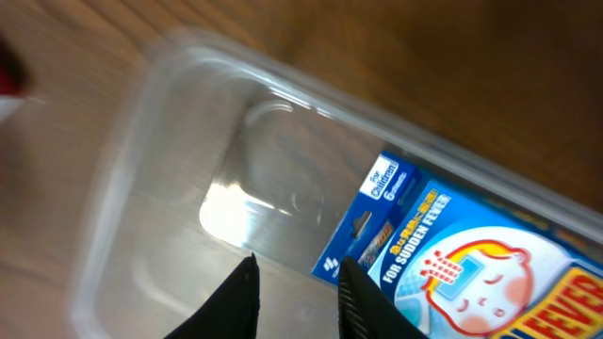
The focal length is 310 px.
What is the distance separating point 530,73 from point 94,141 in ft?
0.93

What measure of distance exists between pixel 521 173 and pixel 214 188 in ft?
0.66

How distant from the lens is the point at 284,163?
20.4 cm

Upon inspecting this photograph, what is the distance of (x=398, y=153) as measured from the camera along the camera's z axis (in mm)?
196

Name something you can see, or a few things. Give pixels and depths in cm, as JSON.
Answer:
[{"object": "blue box", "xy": [471, 274], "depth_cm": 16.5}]

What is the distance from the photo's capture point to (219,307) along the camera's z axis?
0.06 metres

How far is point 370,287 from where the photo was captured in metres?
0.07

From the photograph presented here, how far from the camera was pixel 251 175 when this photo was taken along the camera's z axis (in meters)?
0.21

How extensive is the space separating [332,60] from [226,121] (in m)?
0.08

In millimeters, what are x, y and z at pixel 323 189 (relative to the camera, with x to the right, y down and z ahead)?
(17, 14, 205)

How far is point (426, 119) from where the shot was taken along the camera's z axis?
0.19 metres

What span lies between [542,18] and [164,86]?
23.0 cm

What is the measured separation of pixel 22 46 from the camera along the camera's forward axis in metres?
0.20

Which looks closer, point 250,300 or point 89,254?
point 250,300

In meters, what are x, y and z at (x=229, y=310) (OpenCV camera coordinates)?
(-0.014, 0.029, 0.062)

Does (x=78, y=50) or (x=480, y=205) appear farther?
(x=78, y=50)

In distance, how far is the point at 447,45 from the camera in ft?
0.59

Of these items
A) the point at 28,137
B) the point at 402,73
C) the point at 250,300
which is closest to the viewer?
the point at 250,300
